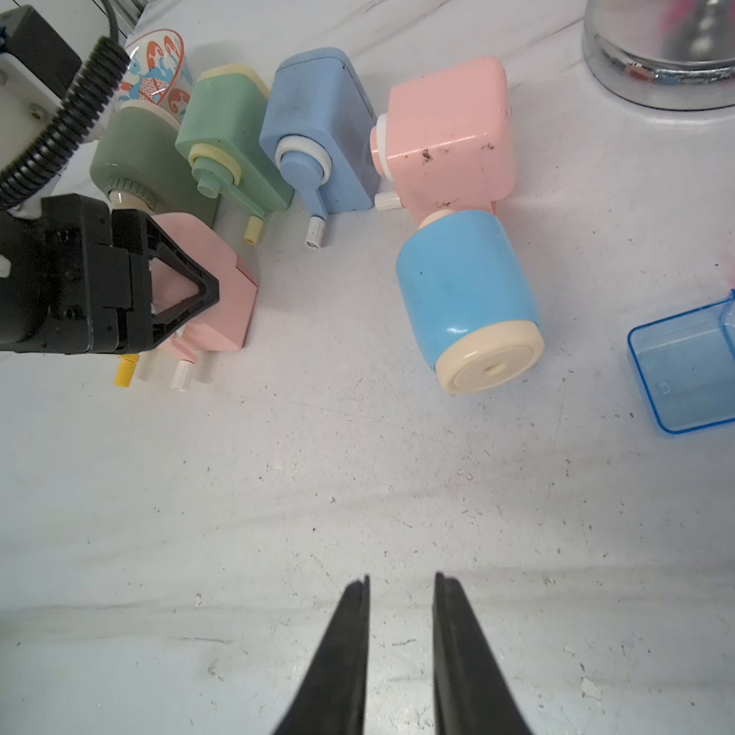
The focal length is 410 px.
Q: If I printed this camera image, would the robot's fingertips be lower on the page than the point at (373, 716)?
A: No.
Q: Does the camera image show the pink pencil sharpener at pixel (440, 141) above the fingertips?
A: Yes.
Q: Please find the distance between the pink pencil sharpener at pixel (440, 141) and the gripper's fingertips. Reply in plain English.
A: The gap is 19.6 cm.
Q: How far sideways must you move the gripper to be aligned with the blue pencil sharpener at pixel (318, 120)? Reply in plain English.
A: I'd say 5.3 cm left.
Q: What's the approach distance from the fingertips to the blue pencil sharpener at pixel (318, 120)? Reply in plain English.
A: The blue pencil sharpener at pixel (318, 120) is 22.1 cm ahead.
